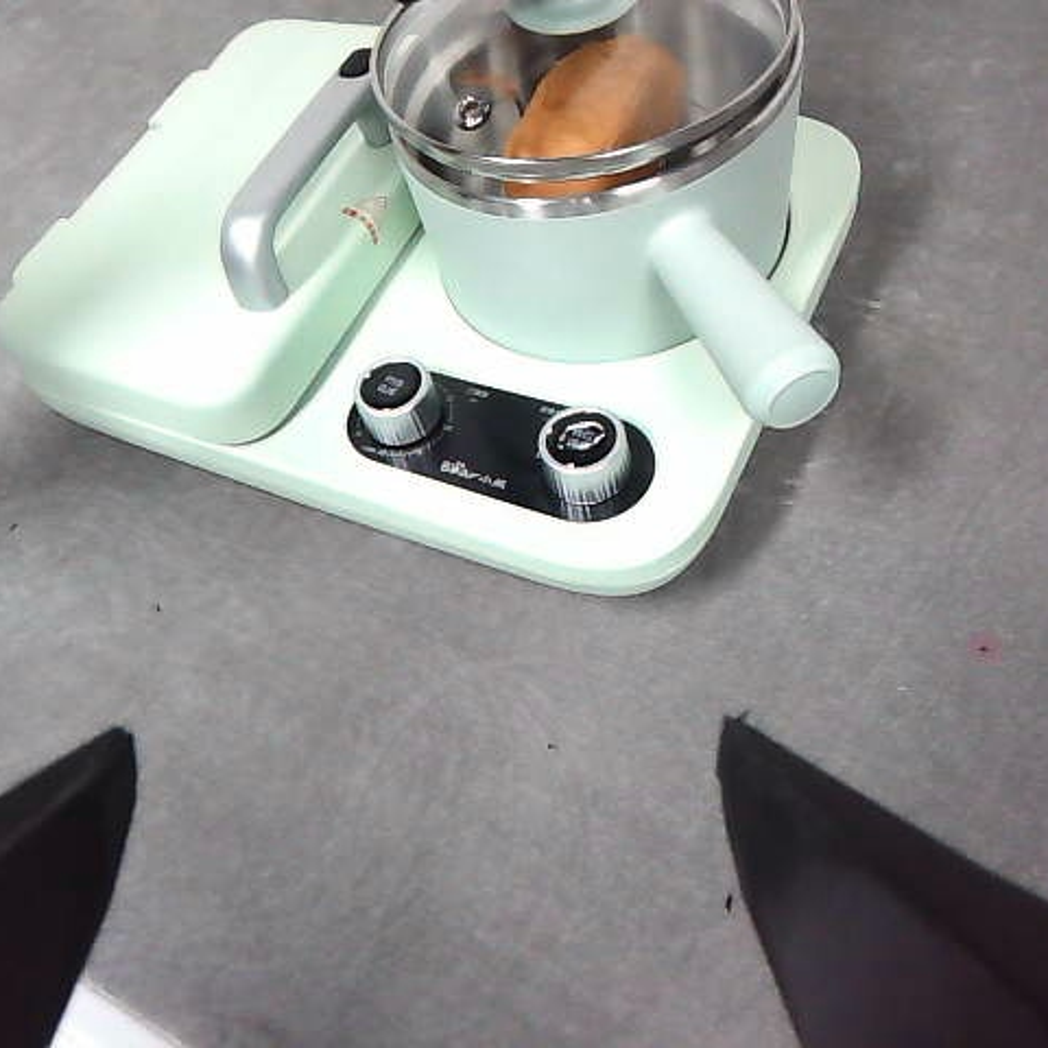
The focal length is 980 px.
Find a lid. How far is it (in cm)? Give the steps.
Pixel: (527, 92)
Edge pixels: (378, 98), (765, 98)
Size in the image = 765 - 378 = 387 px
Physical size ≈ 14.3 cm
Distance from the camera = focal length · physical size / size in the image = 980 · 14.3 / 387 = 36.2 cm
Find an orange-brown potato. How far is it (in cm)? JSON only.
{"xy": [610, 97], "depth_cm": 37.2}
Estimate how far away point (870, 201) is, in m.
0.494
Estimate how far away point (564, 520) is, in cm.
37.6
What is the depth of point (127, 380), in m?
0.438
